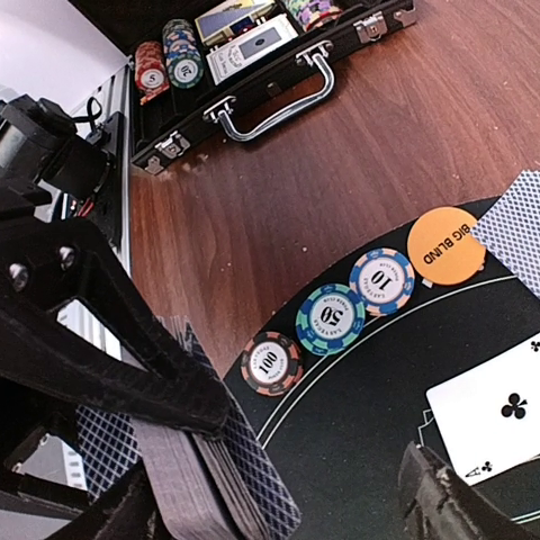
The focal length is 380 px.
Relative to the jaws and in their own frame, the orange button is 3.7 inches right, 0.4 inches up and 5.3 inches forward.
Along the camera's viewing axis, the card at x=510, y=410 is 6.7 inches out.
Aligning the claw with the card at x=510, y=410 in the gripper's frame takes 4.8 inches right and 2.1 inches down.
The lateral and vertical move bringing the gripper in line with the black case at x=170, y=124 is 4.1 inches left and 3.0 inches up.
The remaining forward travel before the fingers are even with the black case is 11.1 inches.
